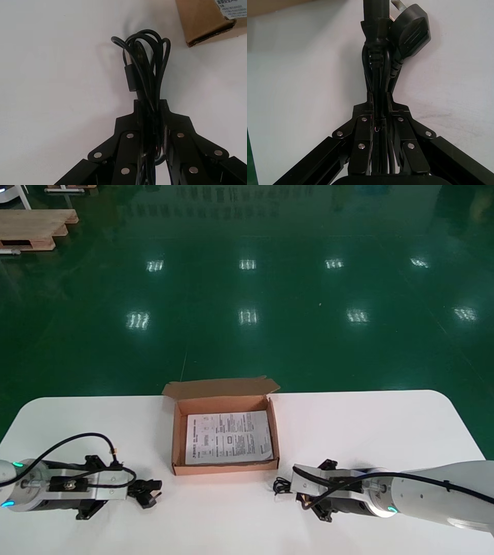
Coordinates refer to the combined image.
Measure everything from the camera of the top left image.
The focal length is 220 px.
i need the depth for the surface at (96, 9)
18.3 centimeters
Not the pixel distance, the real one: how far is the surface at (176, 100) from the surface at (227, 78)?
6.8 centimeters
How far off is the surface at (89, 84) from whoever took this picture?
17.7 centimeters
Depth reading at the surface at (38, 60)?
16.6 centimeters
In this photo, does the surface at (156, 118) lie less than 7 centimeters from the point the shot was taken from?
nope
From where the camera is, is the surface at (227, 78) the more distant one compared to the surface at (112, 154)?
yep
